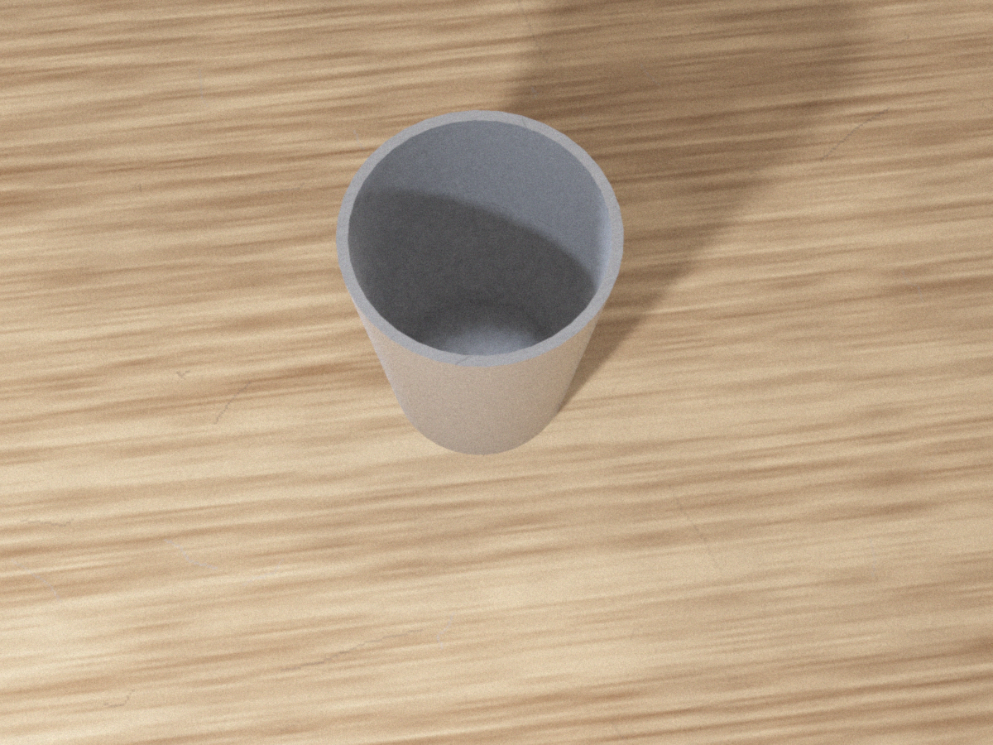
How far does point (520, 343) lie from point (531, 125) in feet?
0.290

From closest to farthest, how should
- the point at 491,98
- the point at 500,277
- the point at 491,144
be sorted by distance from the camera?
the point at 491,144
the point at 500,277
the point at 491,98

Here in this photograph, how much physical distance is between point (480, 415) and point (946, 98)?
0.645 feet

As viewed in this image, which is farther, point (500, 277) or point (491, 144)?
point (500, 277)

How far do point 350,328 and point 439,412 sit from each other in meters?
0.064

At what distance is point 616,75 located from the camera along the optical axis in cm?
62.9

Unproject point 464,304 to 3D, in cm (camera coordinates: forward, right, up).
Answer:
(59.3, -0.9, 2.0)

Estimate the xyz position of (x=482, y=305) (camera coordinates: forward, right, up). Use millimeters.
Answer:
(592, -4, 20)

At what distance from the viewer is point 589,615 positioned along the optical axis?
0.559m

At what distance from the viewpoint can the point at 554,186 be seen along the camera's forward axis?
53.3 centimetres

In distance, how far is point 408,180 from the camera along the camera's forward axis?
531mm

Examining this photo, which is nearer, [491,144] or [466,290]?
[491,144]

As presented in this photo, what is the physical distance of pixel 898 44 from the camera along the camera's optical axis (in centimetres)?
63.4

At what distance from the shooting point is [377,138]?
0.619 meters

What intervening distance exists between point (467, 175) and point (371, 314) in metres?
0.062

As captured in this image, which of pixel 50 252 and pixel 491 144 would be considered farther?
pixel 50 252

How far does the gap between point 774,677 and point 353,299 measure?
0.161 meters

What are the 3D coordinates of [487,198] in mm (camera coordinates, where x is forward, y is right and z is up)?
(549, -2, 48)

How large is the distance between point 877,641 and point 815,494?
0.046 meters

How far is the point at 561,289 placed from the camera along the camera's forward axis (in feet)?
1.850

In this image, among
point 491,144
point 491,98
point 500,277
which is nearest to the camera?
point 491,144

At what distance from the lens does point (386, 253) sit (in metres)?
0.545

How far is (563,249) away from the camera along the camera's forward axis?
0.550 meters
